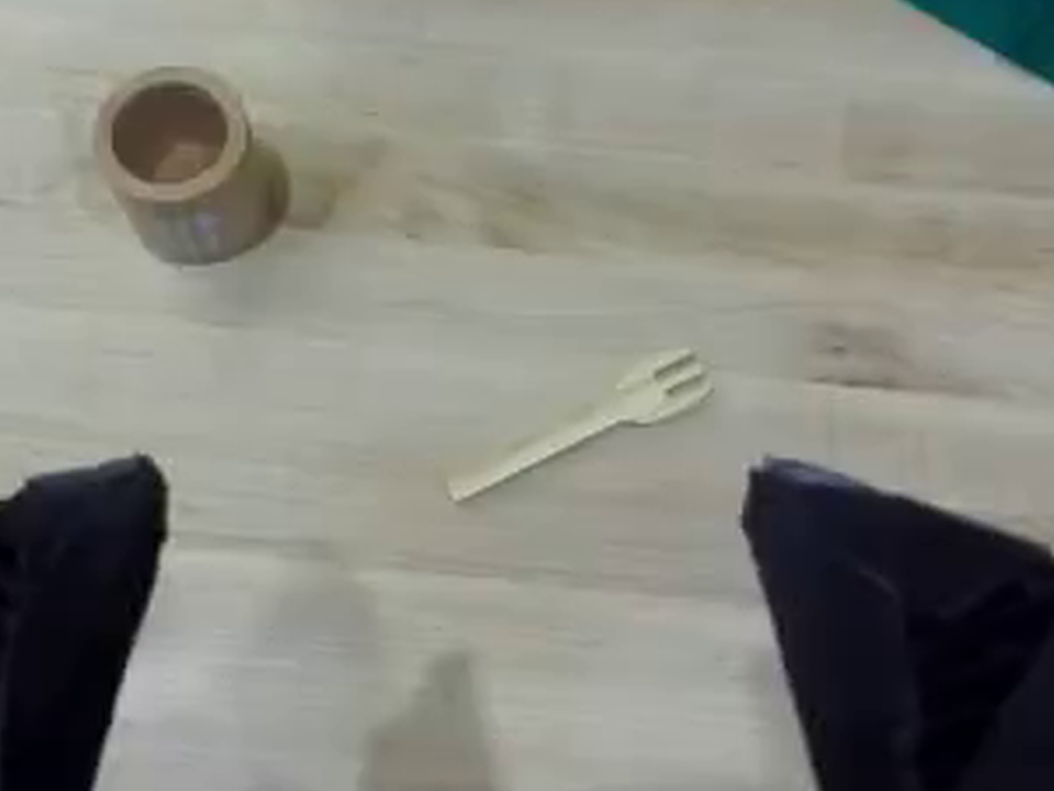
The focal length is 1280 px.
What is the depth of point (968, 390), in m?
0.506
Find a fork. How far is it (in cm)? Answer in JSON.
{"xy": [663, 386], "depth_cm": 50.1}
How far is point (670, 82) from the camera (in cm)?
55.0
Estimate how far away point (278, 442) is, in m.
0.500
